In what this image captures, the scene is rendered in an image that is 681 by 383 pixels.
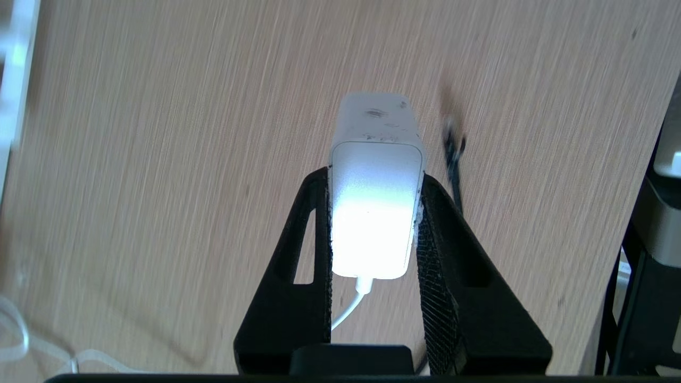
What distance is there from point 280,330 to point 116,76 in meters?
0.268

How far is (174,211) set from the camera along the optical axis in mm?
256

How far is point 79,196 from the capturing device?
0.859 ft

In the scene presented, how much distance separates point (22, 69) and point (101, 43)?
0.061 metres

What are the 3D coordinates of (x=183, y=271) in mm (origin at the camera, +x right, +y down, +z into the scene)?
(-117, 56, 256)

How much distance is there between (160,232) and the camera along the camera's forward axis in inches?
10.11

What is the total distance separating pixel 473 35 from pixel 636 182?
148 mm

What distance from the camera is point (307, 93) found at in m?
0.248

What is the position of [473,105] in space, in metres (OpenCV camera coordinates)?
(0.092, -0.063, 0.239)

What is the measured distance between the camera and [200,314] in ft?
0.841

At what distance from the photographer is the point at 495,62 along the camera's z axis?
23.7 cm

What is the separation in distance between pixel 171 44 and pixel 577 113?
0.291 metres

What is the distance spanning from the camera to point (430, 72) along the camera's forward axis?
0.242m

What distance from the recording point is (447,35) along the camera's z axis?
24.0 cm

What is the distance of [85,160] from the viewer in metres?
0.261

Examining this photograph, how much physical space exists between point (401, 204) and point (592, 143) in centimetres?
19.7

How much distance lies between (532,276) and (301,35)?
23.5 cm

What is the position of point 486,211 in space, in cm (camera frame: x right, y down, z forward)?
(10.1, 1.1, 24.0)
